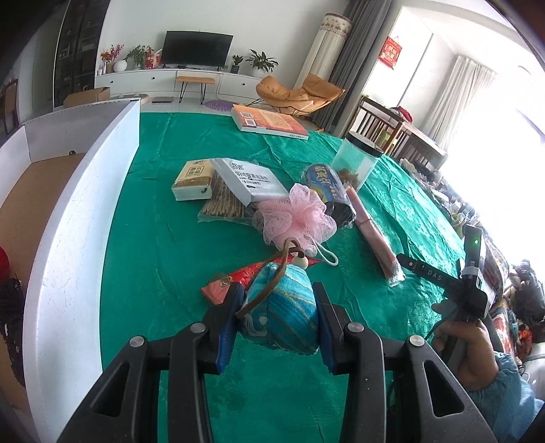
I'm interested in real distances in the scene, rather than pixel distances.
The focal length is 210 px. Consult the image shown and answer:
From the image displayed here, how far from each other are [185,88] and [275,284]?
2842 mm

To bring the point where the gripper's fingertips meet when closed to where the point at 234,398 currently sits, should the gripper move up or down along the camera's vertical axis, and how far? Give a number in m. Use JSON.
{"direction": "down", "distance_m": 0.107}

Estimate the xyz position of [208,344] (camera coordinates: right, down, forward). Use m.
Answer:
(-0.026, 0.042, 0.070)

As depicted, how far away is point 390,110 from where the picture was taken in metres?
1.773

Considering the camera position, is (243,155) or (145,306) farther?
(243,155)

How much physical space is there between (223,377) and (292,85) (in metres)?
3.284

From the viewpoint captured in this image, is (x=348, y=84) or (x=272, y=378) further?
(x=348, y=84)

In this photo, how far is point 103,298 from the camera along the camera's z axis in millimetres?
151

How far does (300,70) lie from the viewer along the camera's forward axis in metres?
2.318

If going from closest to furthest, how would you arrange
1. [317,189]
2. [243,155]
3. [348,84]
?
[317,189] < [243,155] < [348,84]

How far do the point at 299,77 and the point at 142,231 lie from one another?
3022mm

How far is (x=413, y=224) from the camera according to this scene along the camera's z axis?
46.3 cm

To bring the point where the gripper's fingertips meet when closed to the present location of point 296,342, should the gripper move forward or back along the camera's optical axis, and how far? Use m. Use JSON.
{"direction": "back", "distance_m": 0.044}

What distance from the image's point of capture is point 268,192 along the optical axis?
0.280 m

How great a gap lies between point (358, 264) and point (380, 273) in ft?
0.148

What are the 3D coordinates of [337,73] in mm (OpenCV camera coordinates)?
(820, -2116, 2081)

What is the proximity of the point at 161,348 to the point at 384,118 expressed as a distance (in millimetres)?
2728

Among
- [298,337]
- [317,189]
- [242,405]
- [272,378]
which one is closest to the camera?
[298,337]

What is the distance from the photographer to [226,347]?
0.074m

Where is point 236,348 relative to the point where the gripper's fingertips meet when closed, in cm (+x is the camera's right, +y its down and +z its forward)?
(-3.5, 7.1, 4.1)

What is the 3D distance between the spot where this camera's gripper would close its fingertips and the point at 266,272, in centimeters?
2.8

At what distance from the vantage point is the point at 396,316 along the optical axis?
251 millimetres

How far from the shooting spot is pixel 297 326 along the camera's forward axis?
0.087 m

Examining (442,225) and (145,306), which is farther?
(442,225)

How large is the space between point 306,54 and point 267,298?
3.296m

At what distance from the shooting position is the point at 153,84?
69.80 inches

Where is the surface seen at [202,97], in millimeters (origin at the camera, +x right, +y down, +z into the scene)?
(-899, -1677, 2081)
